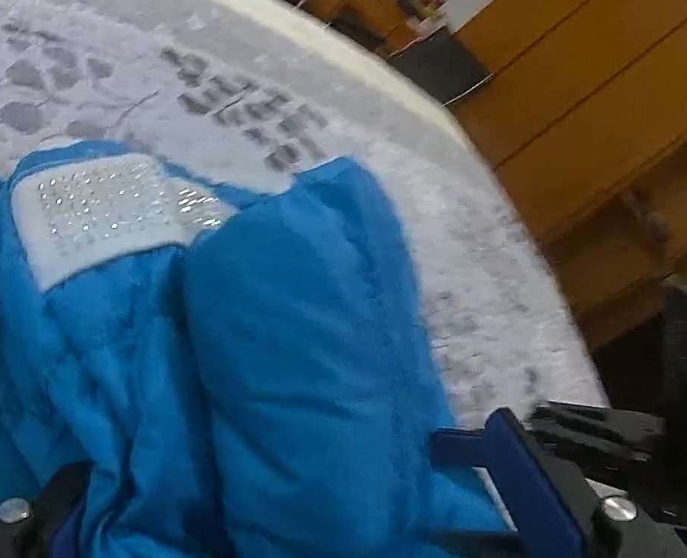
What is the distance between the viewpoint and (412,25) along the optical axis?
2.183m

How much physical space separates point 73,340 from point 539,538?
0.359 ft

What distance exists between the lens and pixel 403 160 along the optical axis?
0.577 meters

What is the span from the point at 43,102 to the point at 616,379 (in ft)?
7.561

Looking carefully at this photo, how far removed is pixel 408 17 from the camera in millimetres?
2277

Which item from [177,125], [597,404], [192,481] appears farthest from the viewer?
[597,404]

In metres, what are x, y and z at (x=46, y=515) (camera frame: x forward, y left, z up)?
(0.063, 0.054, -0.043)

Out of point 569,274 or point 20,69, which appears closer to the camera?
point 20,69

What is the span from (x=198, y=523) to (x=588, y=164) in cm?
183.1

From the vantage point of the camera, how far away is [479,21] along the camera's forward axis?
1.900 m

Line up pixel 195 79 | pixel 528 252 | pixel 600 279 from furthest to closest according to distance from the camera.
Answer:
1. pixel 600 279
2. pixel 528 252
3. pixel 195 79

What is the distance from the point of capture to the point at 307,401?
10.6 centimetres

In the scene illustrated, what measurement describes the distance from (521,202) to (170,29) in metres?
1.641

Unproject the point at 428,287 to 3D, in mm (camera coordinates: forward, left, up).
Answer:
(426, -79, -8)

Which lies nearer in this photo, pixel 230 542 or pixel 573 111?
pixel 230 542

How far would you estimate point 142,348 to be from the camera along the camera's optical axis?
10.2 centimetres

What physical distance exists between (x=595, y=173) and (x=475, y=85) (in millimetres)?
661

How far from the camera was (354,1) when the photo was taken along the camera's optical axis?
243.7 centimetres

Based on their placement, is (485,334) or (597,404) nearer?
(485,334)

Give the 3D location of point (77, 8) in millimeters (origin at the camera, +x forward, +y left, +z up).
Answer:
(277, 208, 220)

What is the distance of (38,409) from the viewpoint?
9.7 cm

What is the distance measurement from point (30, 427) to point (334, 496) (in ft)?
0.272

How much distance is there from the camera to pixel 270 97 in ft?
1.350
